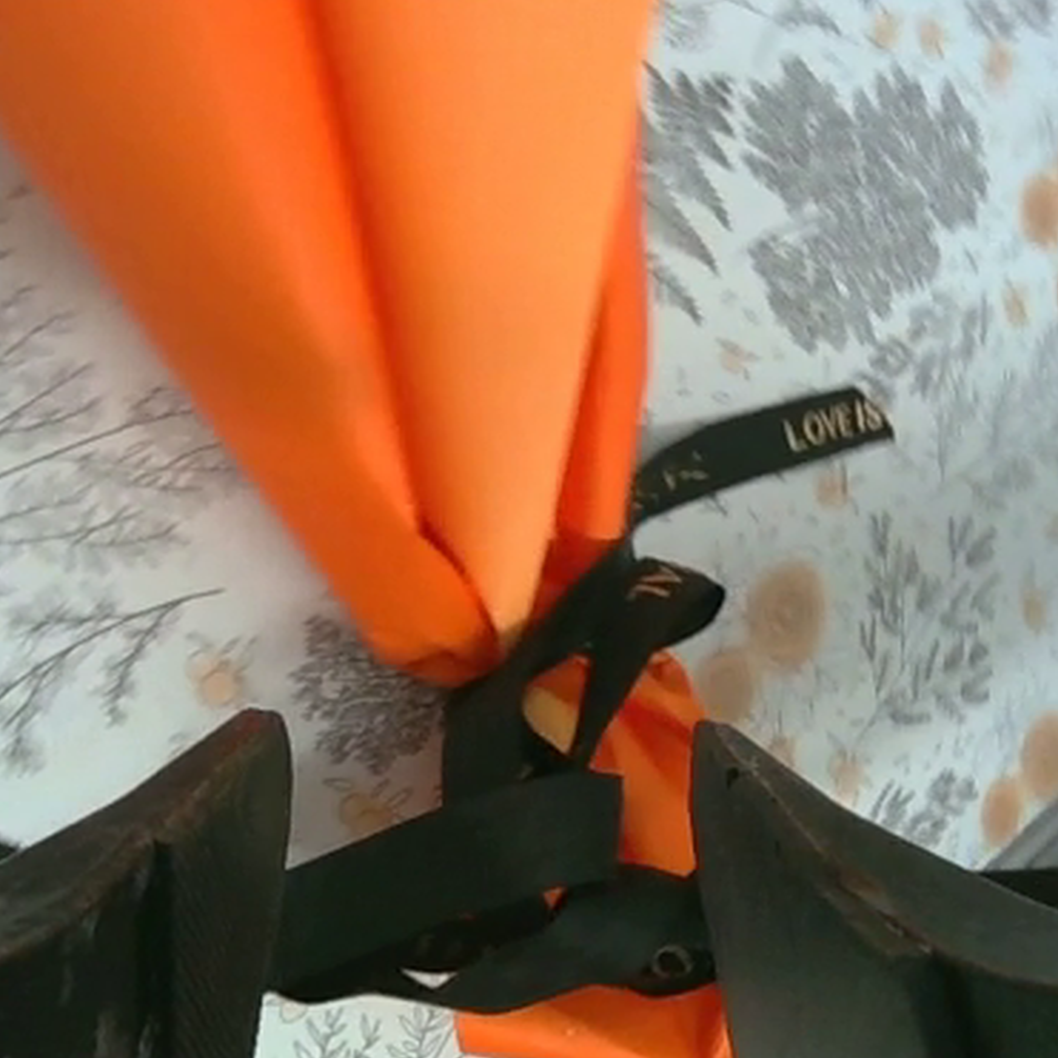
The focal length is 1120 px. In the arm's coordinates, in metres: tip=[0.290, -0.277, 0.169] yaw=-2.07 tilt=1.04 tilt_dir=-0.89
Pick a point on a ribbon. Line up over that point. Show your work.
Ribbon: at (531, 868)
Where the gripper would land: (149, 700)
Offset right in the picture ≈ 0.060 m
Offset up in the picture ≈ -0.035 m
Picture right, in the arm's axes = (cos(yaw), sin(yaw)) = (cos(-2.07), sin(-2.07)) = (-0.479, -0.878)
Picture up, in the arm's axes = (-sin(yaw), cos(yaw)) = (0.878, -0.479)
Move = offset right · picture right + offset up · picture up = 0.060 · (-0.479, -0.878) + (-0.035) · (0.878, -0.479) = (-0.059, -0.036) m
Target = tip + move = (0.290, -0.277) + (-0.059, -0.036) = (0.231, -0.313) m
Distance to move = √((-0.059)² + (-0.036)²) = 0.069 m
Lined up already (within 0.02 m)? 0.069 ≥ 0.02, so no
